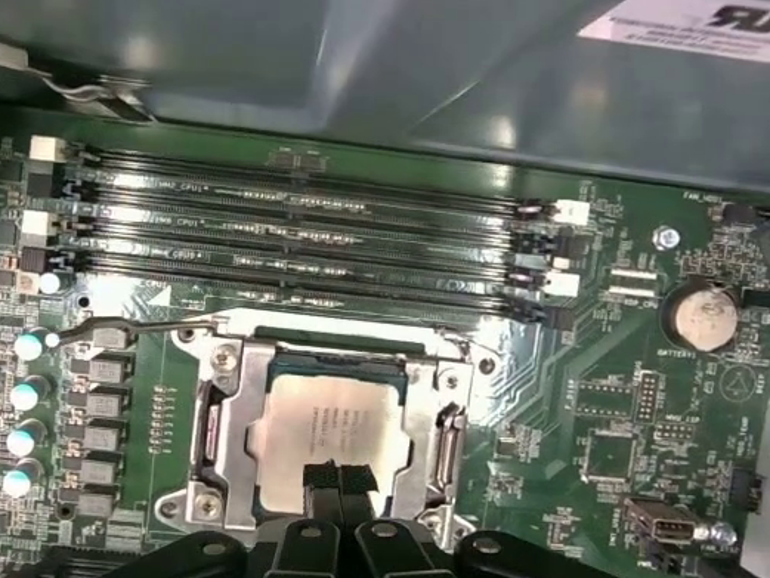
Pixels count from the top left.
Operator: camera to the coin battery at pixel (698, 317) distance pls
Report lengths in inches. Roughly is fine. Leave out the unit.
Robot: 7
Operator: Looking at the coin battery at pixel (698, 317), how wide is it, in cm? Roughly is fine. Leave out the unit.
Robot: 2
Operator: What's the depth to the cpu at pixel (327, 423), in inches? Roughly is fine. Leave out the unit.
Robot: 7
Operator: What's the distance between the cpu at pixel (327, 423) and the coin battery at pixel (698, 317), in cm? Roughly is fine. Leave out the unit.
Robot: 12
